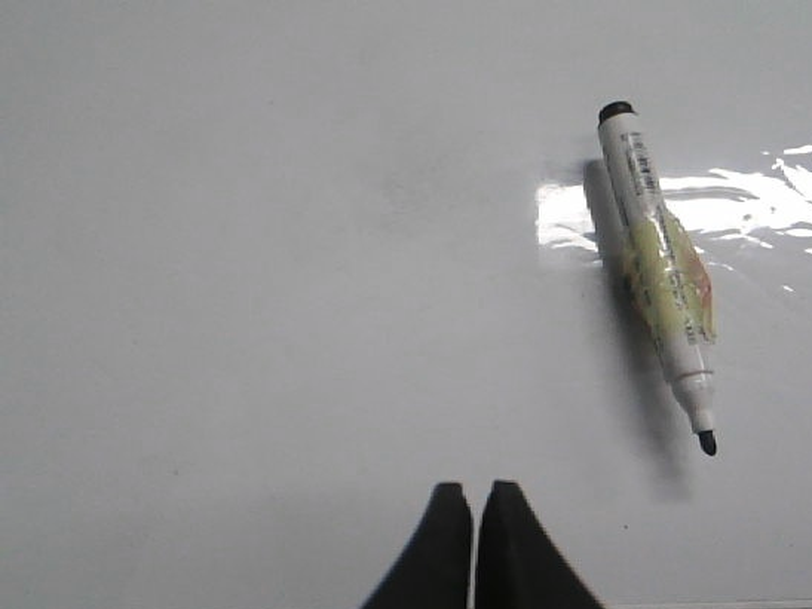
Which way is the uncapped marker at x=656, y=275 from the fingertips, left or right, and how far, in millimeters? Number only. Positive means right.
63
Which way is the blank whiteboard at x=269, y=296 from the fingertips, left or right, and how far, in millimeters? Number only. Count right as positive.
-73
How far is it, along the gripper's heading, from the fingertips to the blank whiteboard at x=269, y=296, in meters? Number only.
0.159
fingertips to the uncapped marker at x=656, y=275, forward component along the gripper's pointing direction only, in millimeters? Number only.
137
